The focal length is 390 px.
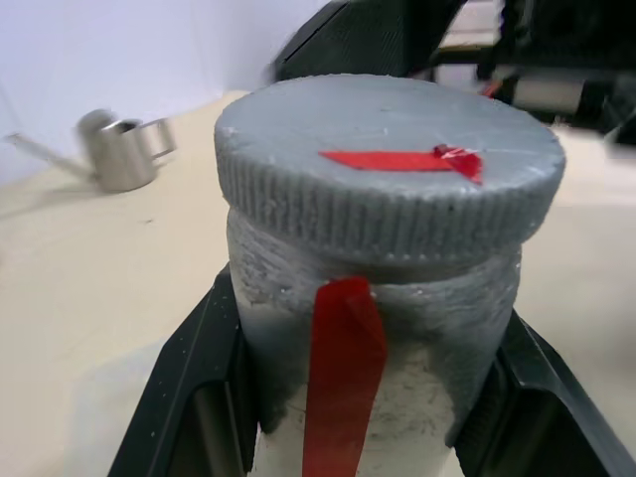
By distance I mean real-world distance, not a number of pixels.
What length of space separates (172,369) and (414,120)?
0.175ft

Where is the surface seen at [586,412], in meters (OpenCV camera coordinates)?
(0.039, 0.025, 0.056)

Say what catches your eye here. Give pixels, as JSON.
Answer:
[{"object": "ribbed grey lid", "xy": [387, 165]}]

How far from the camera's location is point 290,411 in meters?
0.06

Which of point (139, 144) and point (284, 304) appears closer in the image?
point (284, 304)

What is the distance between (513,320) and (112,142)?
1.570ft

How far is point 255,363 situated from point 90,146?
0.47 metres

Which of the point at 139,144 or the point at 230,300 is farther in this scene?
the point at 139,144

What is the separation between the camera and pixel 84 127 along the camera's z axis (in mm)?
431

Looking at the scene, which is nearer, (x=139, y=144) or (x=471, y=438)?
(x=471, y=438)

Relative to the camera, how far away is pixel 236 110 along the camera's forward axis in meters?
0.06

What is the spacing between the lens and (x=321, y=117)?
0.197 feet

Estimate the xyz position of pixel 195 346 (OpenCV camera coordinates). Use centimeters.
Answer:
(-1.9, 1.7, 6.2)

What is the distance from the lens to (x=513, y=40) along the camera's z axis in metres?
0.10

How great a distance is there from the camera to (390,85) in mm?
71

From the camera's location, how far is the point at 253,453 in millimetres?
70

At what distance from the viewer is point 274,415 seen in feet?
0.22

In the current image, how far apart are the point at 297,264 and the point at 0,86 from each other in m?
0.64
